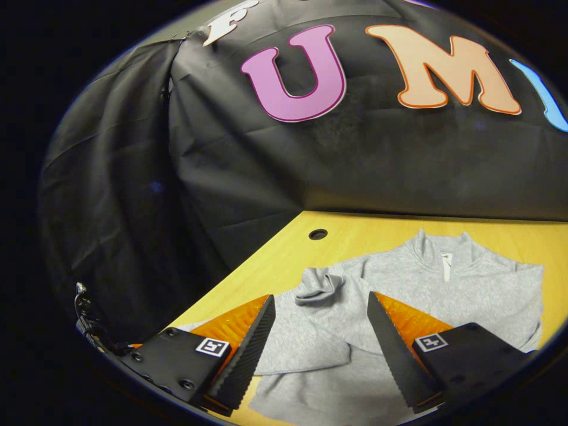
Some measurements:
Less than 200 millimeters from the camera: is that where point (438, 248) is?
no

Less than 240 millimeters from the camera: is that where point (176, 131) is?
no

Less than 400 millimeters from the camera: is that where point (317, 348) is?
yes

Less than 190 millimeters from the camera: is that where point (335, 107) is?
no

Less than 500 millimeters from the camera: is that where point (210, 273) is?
no

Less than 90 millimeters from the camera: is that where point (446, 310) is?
no

